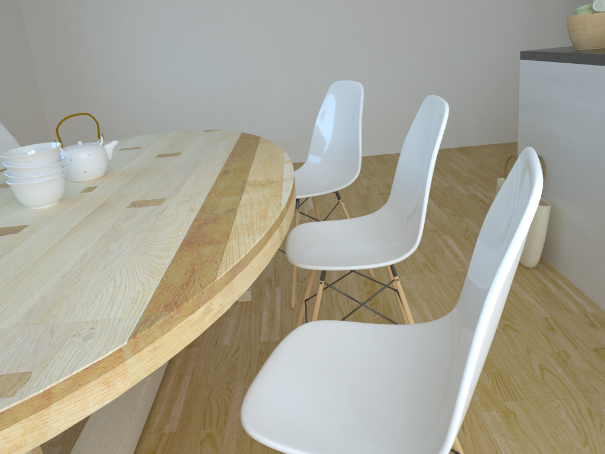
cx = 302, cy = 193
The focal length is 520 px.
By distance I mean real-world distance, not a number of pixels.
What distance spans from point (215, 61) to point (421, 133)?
338 centimetres

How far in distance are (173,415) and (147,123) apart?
3.58 m

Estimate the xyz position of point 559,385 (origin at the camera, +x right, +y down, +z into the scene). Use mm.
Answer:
(798, 592, 1621)

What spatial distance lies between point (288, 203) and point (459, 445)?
661 mm

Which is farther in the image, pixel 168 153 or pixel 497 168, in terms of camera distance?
pixel 497 168

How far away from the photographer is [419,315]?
2.09 metres

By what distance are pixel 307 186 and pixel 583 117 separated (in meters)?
1.17

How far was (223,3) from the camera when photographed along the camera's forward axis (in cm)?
453

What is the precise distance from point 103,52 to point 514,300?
3.99 meters

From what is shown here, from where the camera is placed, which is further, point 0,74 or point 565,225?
point 0,74

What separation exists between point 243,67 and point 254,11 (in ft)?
1.58

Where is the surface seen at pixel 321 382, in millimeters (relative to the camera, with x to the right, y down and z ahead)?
(38, 367, 1021)

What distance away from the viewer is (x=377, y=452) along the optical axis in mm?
815

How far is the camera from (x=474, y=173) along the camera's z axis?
13.2 feet

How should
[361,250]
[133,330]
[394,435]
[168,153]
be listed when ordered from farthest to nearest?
[168,153] > [361,250] > [394,435] > [133,330]

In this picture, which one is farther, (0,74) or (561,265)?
(0,74)

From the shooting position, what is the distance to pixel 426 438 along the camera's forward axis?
822 mm

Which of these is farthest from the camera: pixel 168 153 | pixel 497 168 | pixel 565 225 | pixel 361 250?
pixel 497 168

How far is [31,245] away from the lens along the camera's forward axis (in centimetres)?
112

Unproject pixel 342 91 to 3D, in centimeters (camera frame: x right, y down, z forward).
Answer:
(19, -48, 244)

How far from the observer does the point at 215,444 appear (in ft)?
4.96

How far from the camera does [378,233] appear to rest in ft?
5.71

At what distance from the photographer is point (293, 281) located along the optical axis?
225 cm
